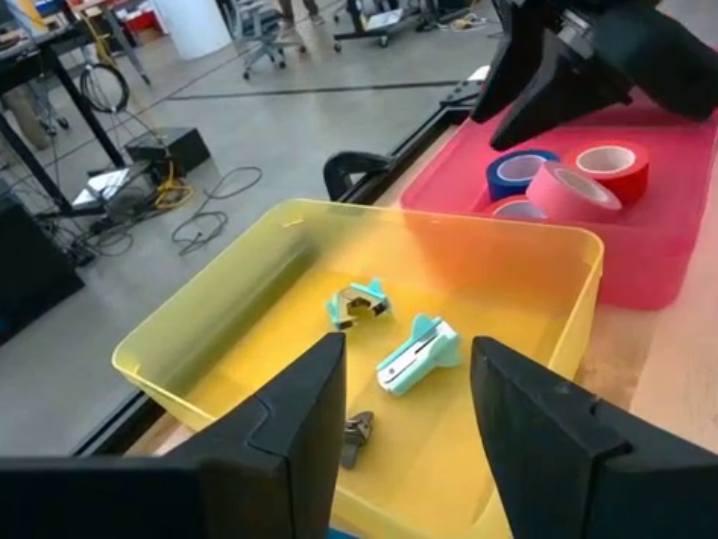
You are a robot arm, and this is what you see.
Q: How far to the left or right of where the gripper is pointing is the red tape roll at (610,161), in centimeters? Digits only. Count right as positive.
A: +18.9
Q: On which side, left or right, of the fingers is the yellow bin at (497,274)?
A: right
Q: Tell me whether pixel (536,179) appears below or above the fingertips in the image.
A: above
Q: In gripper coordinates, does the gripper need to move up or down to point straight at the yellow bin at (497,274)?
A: down
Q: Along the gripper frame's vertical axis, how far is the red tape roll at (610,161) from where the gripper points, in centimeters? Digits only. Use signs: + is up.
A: +0.3
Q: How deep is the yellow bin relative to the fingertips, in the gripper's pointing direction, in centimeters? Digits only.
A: 20.5
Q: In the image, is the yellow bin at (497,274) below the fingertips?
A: no
